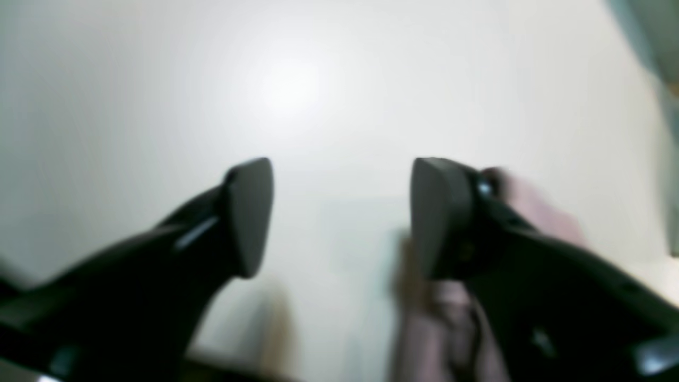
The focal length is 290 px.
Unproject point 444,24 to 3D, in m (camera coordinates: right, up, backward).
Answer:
(0.101, 0.172, -0.292)

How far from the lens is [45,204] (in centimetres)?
14.3

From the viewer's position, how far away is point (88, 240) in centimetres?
14.9

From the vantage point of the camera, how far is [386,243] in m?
0.231

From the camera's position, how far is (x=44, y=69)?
0.151 m

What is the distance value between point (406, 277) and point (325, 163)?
0.113 meters

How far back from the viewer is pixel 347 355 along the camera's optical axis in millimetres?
202

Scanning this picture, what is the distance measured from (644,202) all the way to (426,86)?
1.546ft

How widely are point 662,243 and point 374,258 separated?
1.898 ft

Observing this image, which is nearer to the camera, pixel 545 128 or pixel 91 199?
pixel 91 199

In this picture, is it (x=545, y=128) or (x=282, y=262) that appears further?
(x=545, y=128)

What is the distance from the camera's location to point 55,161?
0.484ft

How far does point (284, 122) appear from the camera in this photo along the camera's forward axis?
0.673 feet

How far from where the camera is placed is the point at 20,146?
14.2 cm

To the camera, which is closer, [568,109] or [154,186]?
[154,186]

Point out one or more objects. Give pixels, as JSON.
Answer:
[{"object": "shirt", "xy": [536, 208]}]

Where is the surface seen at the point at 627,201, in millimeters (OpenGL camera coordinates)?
(437, -12, -439)

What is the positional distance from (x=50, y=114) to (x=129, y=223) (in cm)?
6.9
